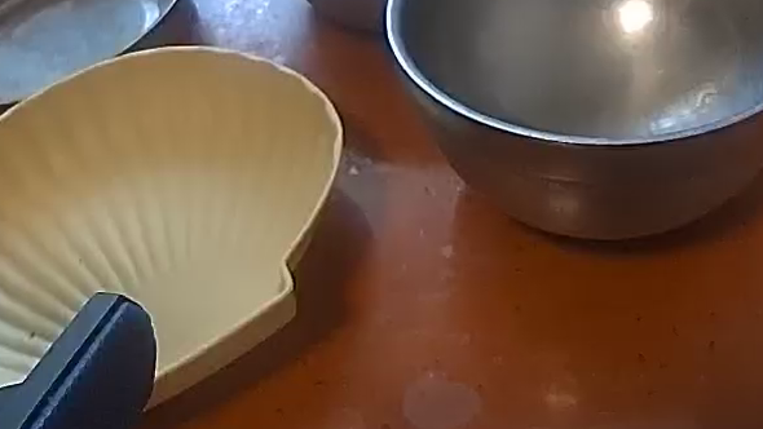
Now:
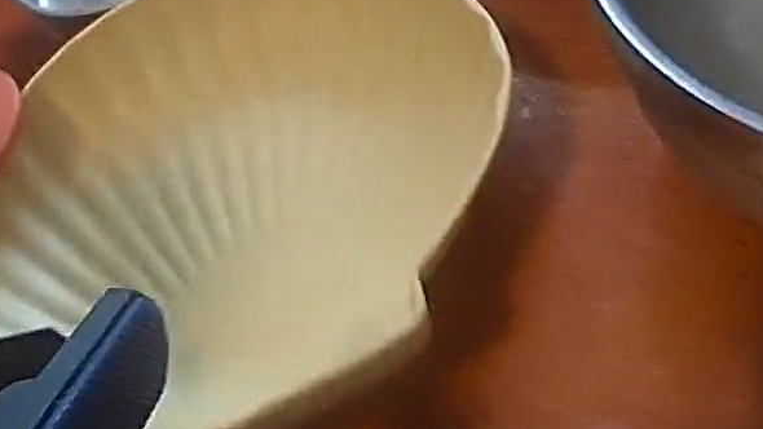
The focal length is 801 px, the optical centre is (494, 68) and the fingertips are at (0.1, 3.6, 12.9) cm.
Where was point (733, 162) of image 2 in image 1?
[514, 169]
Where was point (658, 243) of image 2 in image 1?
[460, 253]
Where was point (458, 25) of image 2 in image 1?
[301, 104]
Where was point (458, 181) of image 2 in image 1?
[308, 208]
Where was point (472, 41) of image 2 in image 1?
[312, 115]
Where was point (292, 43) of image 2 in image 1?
[169, 125]
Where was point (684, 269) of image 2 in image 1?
[480, 268]
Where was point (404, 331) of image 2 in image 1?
[275, 303]
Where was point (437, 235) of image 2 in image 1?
[295, 241]
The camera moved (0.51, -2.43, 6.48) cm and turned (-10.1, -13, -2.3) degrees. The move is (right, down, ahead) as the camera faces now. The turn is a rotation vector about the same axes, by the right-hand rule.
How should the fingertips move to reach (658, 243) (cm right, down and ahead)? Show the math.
Same point in image 1: (460, 253)
Lens distortion: small
Corrected for the turn = (460, 253) rotated by (10.1, 13, 2.3) degrees = (638, 112)
Shift in y = 112 − 243 = -131 px
Pixels from centre = 112 − 68 = 44 px
Depth = (focal length × move down − pixels from centre × move ahead) ÷ shift = (801 × (-2.43) − 44 × 6.48) ÷ (-131) = (-1946.43 − 285.12) ÷ (-131) = -2231.55 ÷ (-131) = 17.0 cm
Right of the camera ≈ 3.6 cm
Down from the camera ≈ 3.9 cm
Offset = (right, down, depth) − fingertips = (3.6, 3.9, 17.0) − (0.1, 3.6, 12.9) = (3.5, 0.3, 4.1) cm
Is that point where the fingertips would close? no
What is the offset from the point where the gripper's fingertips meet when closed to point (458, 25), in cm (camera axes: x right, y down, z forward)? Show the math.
Same point in image 1: (301, 104)
Lens distortion: small
Corrected for the turn = (301, 104) rotated by (10.1, 13, 2.3) degrees = (488, -41)
Shift in y = -41 − 25 = -66 px
Pixels from centre = -41 − 68 = -109 px
Depth = (focal length × move down − pixels from centre × move ahead) ÷ shift = (801 × (-2.43) − (-109) × 6.48) ÷ (-66) = (-1946.43 − (-706.32)) ÷ (-66) = -1240.11 ÷ (-66) = 18.8 cm
Right of the camera = (x − centre x) × depth ÷ focal length = (458 − 494) × 18.8 ÷ 801 = -0.8 cm
Down from the camera = (y − centre y) × depth ÷ focal length = (25 − 68) × 18.8 ÷ 801 = -1.0 cm
Offset = (right, down, depth) − fingertips = (-0.8, -1.0, 18.8) − (0.1, 3.6, 12.9) = (-0.9, -4.6, 5.9) cm
Is that point where the fingertips would close? no
